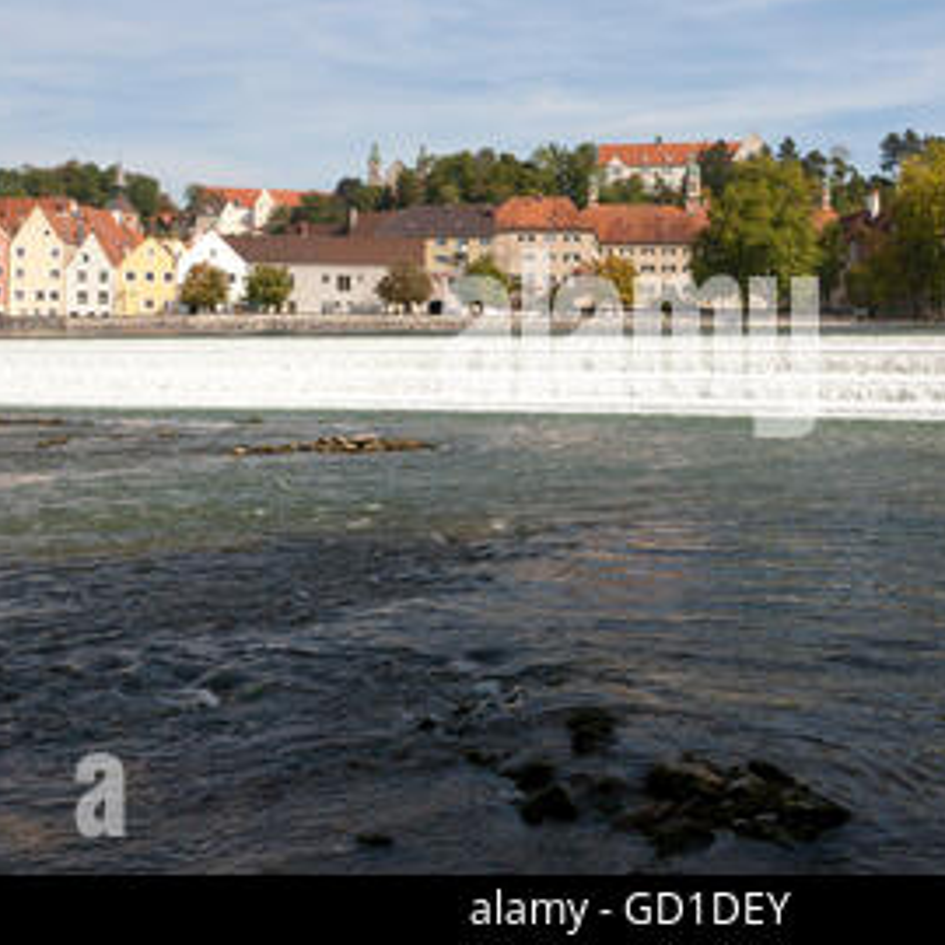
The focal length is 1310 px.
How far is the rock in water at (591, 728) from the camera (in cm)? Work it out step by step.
Opposite edges: (563, 724), (619, 724)
Actual size ≈ 26.4 cm
Size in pixels = 619 - 563 = 56 px
Depth = focal length × actual size / size in pixels = 1310 × 26.4 / 56 = 617.6 cm
